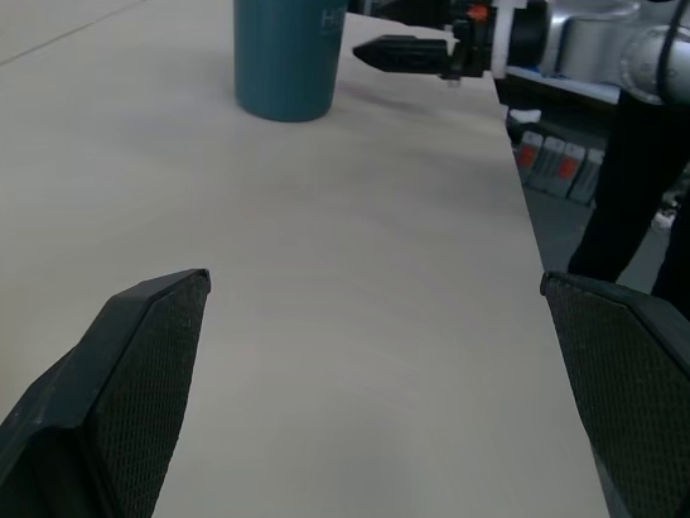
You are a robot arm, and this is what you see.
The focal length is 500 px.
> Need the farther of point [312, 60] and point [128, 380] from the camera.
point [312, 60]
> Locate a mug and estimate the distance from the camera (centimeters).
[290, 37], 32 cm
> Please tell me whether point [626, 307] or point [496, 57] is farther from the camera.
point [496, 57]
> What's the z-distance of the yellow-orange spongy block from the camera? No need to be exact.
I can't find the yellow-orange spongy block in this picture.
